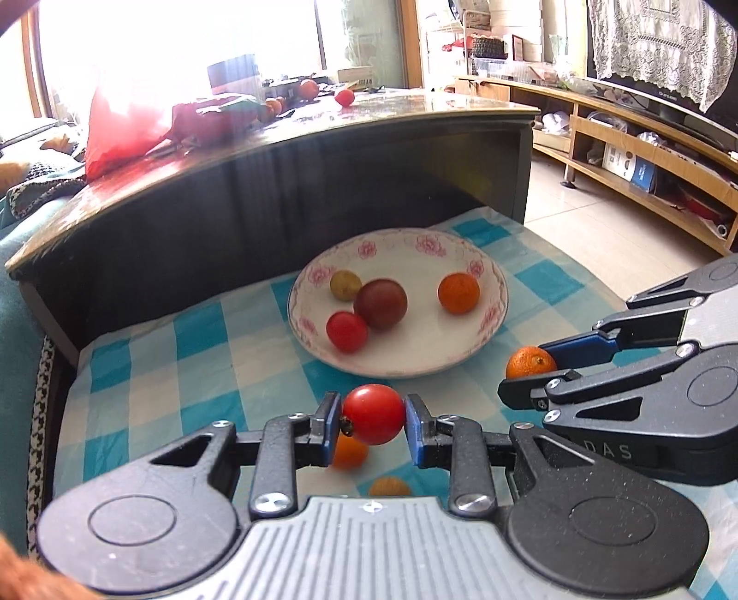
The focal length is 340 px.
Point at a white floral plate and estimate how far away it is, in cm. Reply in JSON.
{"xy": [431, 340], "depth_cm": 26.8}
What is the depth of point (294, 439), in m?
0.101
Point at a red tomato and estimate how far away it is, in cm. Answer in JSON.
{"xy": [372, 409], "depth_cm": 13.3}
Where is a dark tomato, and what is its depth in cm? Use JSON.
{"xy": [344, 96], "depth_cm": 39.5}
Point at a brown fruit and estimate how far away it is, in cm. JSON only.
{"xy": [380, 303], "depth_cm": 26.0}
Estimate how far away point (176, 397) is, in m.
0.253
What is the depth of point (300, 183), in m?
0.301
